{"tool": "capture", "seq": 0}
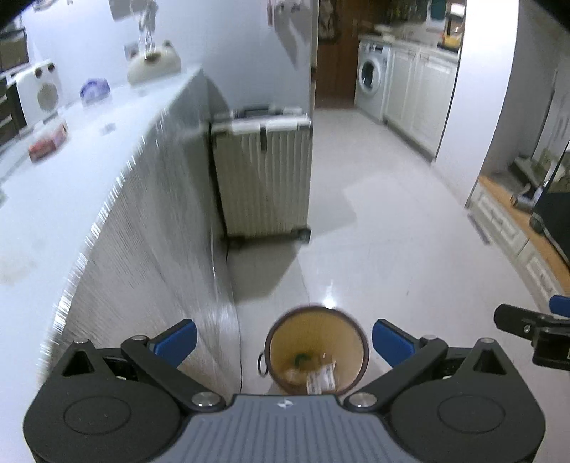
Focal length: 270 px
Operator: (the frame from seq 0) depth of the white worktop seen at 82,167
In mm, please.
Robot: About 204 mm.
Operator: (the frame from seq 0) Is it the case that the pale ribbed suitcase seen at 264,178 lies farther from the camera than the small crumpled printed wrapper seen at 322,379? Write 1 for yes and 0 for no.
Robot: 1
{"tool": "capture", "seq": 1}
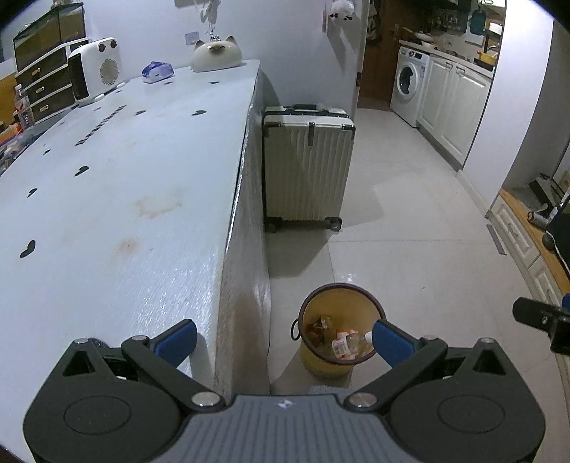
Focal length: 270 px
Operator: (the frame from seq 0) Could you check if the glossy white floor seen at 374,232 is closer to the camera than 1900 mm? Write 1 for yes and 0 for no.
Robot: 1
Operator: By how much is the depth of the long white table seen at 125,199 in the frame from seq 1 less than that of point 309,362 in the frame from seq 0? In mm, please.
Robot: 471 mm.
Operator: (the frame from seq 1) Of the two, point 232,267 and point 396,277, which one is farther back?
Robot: Point 396,277.
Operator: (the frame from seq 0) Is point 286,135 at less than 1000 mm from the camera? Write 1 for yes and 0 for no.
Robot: 1
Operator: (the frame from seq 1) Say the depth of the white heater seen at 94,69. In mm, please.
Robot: About 544 mm.
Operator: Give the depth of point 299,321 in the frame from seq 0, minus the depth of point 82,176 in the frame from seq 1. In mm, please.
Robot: 399 mm.
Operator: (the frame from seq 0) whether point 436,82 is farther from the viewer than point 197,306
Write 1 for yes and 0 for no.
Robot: 1
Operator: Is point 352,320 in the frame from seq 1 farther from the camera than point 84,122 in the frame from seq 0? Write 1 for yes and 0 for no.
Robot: 1
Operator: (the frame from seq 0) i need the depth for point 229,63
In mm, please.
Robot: About 748 mm.
